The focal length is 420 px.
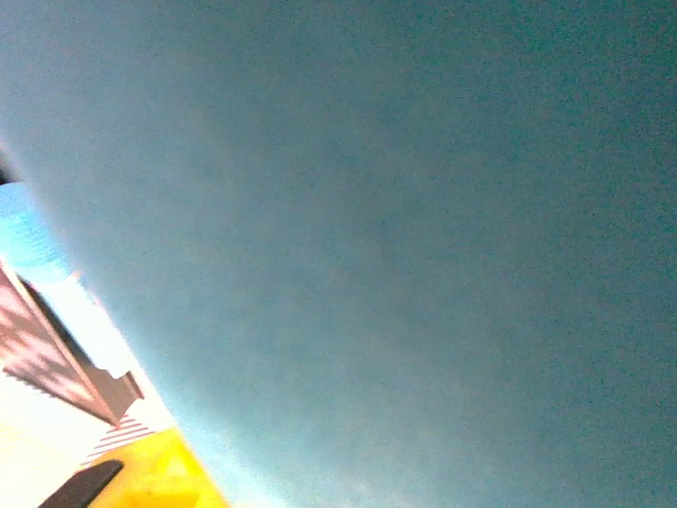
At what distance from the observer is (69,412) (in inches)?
24.54

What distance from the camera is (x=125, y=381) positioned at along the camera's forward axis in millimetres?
459

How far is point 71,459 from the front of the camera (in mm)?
596

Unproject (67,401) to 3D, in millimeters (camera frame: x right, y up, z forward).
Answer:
(-325, -178, 502)

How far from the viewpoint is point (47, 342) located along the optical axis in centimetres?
35.9

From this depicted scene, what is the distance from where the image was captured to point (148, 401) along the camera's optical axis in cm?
51.7

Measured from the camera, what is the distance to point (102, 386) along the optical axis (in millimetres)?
422

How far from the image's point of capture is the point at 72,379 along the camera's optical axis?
1.371ft

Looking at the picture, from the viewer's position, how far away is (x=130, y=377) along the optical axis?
465mm

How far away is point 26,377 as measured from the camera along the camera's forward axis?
0.49 meters
